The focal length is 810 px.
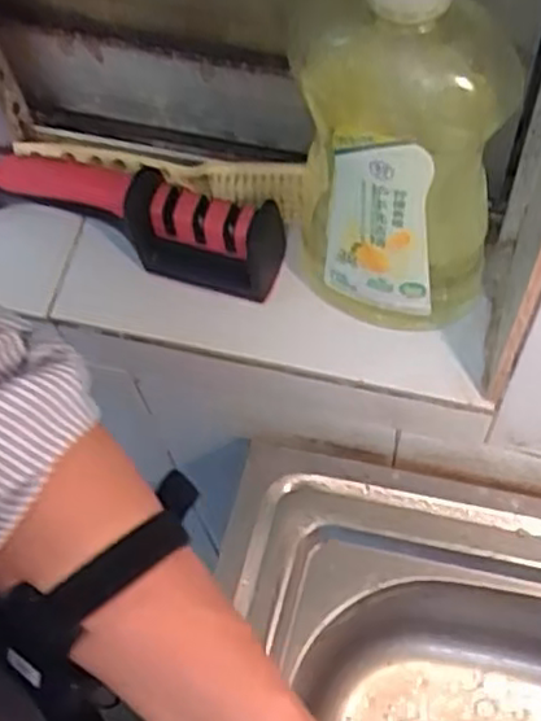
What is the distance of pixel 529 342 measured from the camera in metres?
0.442

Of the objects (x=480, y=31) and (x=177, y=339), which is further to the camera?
(x=177, y=339)

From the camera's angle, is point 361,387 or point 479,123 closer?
point 479,123

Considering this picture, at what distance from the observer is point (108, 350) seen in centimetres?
58.1

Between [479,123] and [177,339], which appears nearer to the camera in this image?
[479,123]

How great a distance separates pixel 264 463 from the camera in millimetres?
640

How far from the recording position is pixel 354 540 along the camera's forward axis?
0.591 m

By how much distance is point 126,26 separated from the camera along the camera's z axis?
1.845 feet

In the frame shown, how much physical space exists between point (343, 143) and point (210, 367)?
0.207 meters

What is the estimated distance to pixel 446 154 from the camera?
0.402m

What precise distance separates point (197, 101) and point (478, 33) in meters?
0.239

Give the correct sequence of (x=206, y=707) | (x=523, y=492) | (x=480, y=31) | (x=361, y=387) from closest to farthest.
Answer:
1. (x=206, y=707)
2. (x=480, y=31)
3. (x=361, y=387)
4. (x=523, y=492)

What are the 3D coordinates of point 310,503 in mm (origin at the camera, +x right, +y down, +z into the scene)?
(31, 110, 610)

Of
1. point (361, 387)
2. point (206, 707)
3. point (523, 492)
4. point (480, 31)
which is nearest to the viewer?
point (206, 707)

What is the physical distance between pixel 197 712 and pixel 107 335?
283 mm

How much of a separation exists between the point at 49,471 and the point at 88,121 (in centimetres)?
34.8

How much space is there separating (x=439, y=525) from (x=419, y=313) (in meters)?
0.174

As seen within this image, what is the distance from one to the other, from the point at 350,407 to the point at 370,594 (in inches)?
5.59

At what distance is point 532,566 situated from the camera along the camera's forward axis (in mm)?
563

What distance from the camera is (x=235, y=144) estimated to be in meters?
0.603

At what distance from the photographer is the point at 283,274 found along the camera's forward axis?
1.850 ft

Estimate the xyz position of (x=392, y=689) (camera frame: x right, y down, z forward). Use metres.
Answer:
(0.107, 0.291, 0.678)

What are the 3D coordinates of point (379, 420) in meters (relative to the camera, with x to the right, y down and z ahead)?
(0.077, 0.044, 0.568)
